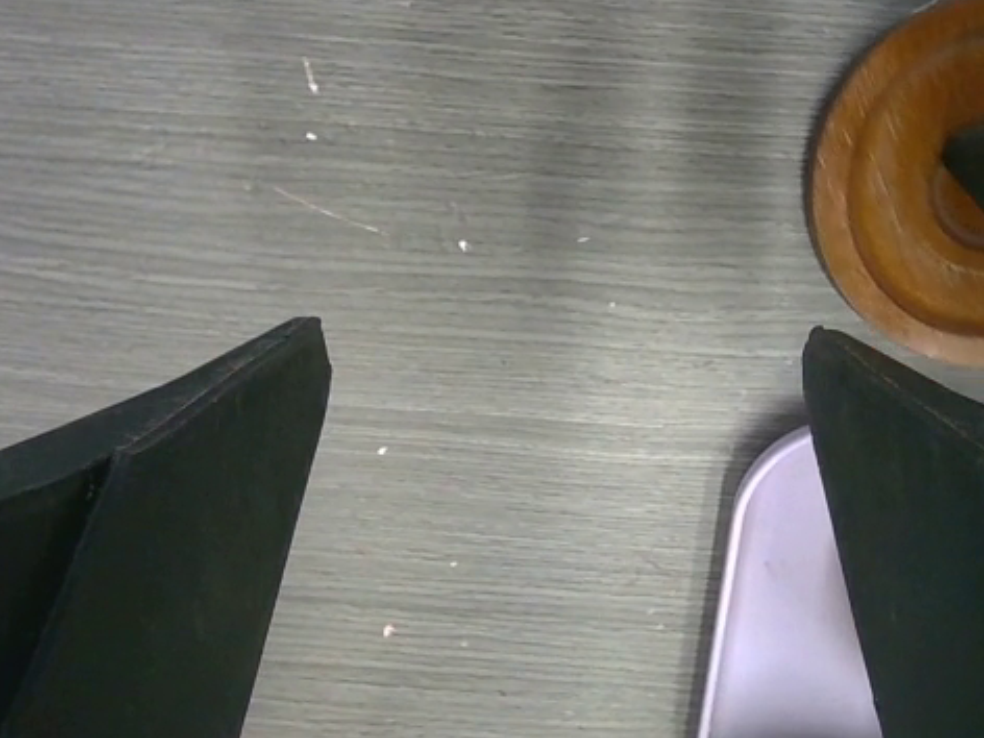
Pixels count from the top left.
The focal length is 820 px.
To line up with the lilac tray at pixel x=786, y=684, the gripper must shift right.
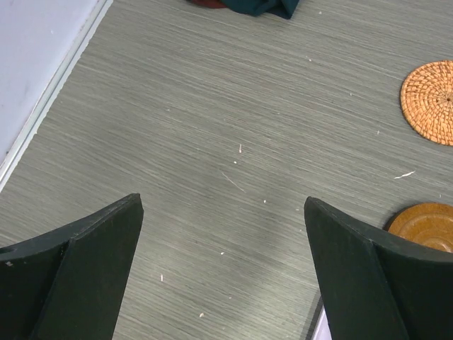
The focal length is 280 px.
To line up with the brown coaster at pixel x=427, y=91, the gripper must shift right.
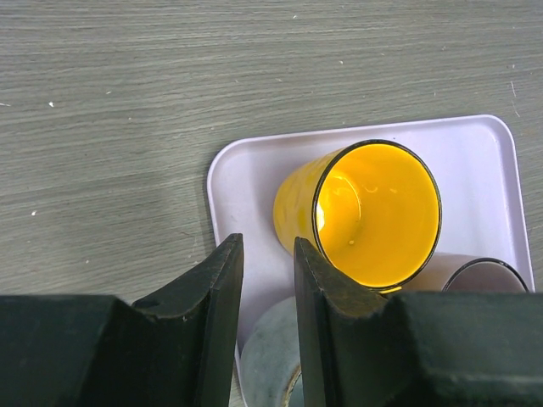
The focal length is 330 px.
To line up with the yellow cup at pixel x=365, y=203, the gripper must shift right.
